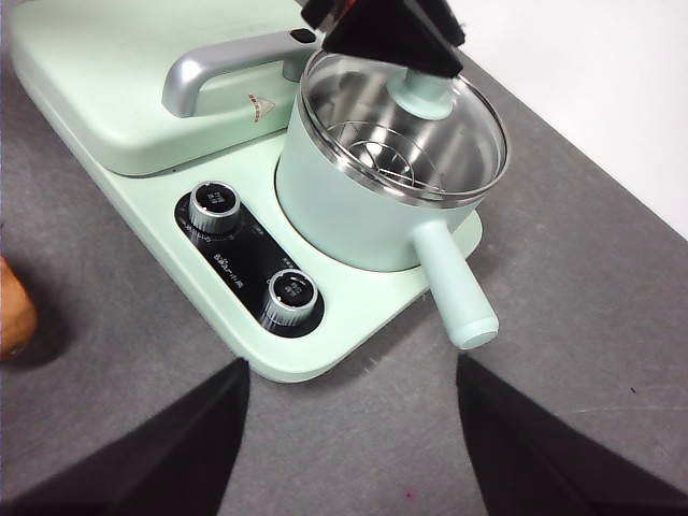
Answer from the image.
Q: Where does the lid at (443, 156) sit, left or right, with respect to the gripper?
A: Right, as far as I can tell.
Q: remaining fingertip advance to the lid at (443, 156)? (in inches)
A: About 11.8 inches along the axis.
